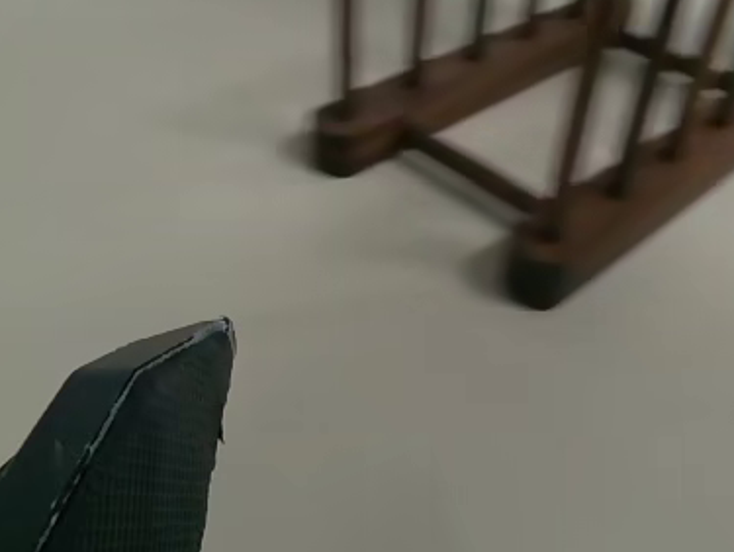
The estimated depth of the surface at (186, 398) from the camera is 88 mm.
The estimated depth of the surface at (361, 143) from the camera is 287 mm.
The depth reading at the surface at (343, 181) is 289 mm.
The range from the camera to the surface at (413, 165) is 300 mm.
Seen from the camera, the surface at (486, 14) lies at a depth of 318 mm.
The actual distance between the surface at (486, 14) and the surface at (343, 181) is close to 98 mm.
